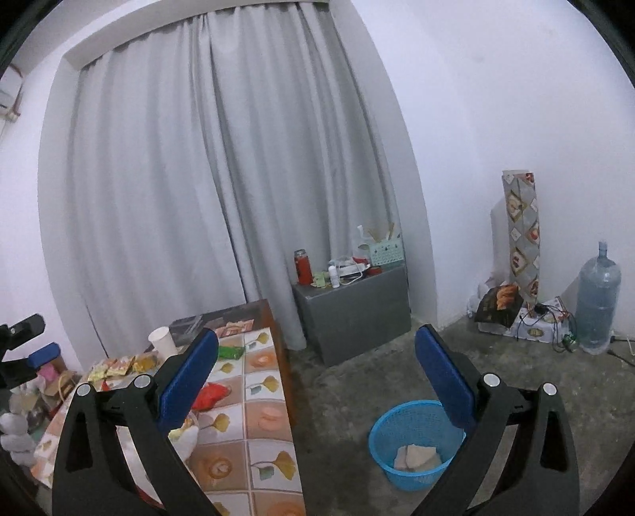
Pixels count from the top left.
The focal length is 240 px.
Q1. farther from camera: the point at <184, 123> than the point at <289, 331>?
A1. No.

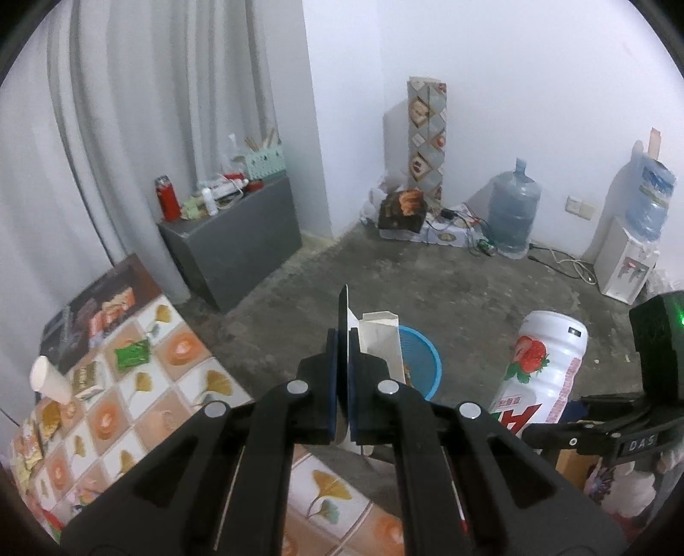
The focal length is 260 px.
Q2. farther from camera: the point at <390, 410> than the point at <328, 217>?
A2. No.

